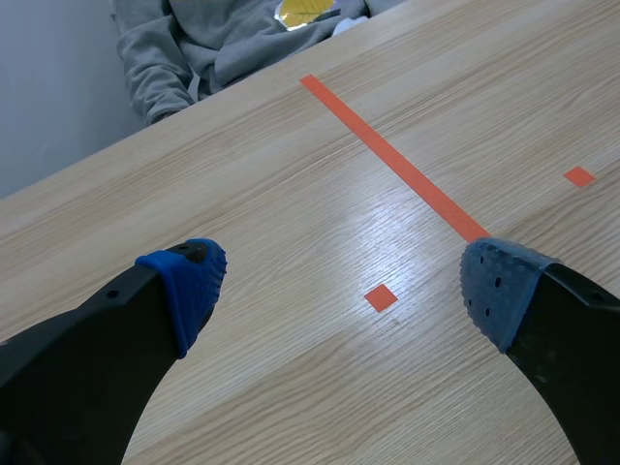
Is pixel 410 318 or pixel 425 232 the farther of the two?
pixel 425 232

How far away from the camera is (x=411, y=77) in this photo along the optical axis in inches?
18.65

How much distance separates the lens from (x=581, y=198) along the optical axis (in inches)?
13.07

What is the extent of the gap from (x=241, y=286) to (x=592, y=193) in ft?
1.062

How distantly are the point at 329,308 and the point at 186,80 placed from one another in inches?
23.72

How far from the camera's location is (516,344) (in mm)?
99

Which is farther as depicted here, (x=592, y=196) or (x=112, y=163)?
(x=112, y=163)

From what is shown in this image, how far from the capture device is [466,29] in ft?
1.665

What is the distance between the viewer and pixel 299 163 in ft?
1.392

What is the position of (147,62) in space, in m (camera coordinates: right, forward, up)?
(-0.323, 0.735, 0.348)

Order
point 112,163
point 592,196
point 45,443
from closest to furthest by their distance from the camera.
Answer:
point 45,443 → point 592,196 → point 112,163

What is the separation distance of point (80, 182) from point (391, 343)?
43.5 centimetres

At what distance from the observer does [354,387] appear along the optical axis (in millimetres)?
280

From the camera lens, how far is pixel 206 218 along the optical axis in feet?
1.328

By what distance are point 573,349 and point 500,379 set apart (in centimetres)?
21.0

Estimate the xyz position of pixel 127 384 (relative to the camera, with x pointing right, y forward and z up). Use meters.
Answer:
(-0.040, 0.082, -0.031)

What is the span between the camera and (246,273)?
35.5 cm

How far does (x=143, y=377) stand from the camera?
88 millimetres

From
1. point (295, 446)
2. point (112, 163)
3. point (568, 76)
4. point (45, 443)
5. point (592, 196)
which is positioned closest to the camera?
point (45, 443)

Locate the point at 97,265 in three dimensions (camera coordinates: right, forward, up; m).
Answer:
(-0.227, 0.397, -0.026)

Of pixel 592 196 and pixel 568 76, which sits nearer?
pixel 592 196

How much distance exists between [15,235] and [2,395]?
506 millimetres

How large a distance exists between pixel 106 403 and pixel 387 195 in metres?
0.330
